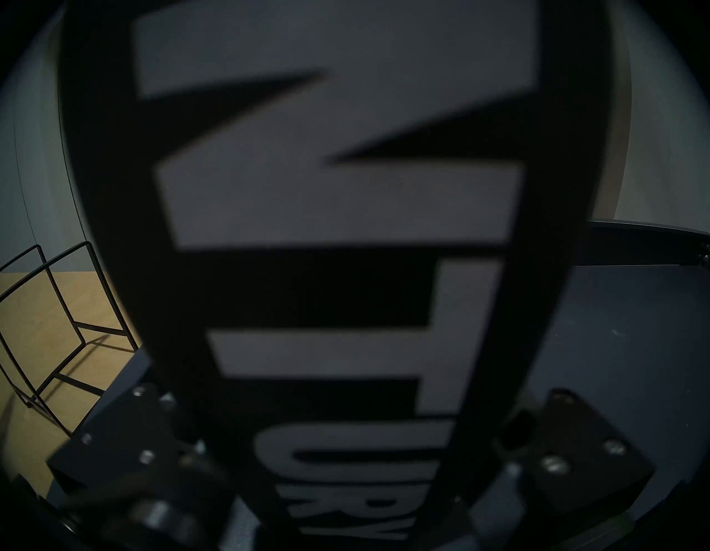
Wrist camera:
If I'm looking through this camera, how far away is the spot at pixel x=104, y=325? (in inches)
approximately 12.7 inches
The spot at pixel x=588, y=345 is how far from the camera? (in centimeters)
approximately 17.3 centimeters
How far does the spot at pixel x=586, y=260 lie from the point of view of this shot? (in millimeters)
approximately 271 millimeters
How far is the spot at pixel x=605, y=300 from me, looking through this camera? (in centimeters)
approximately 22.1 centimeters
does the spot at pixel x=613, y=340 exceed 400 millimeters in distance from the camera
no
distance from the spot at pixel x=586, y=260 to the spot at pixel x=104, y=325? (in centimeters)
approximately 61.8 centimeters
